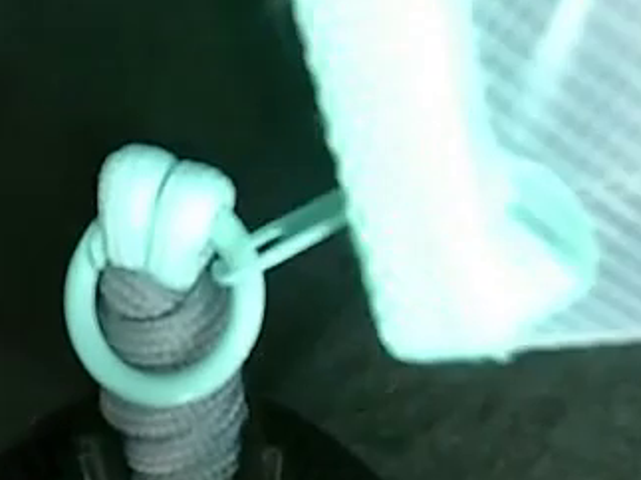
**Question:** Do you think pixel 300,367 or pixel 322,469 is closer to the camera?
1: pixel 322,469
2: pixel 300,367
**Answer:** 1

**Question:** Are the camera and pixel 30,215 separated by more than 6 cm?
1: No
2: Yes
**Answer:** 2

**Question:** Where along the depth axis is pixel 495,270, counting from the camera?
1: 5.7 cm
2: 11.1 cm
**Answer:** 2

**Question:** Estimate the distance between the camera and pixel 253,169.
1: 55.0 cm
2: 11.9 cm
3: 25.6 cm
**Answer:** 2

**Question:** what depth is pixel 153,427 at
1: 30.8 cm
2: 6.7 cm
3: 11.2 cm
4: 18.5 cm
**Answer:** 3

**Question:** Tell me the distance from the camera to pixel 155,213.
1: 20.5 cm
2: 10.2 cm
**Answer:** 2

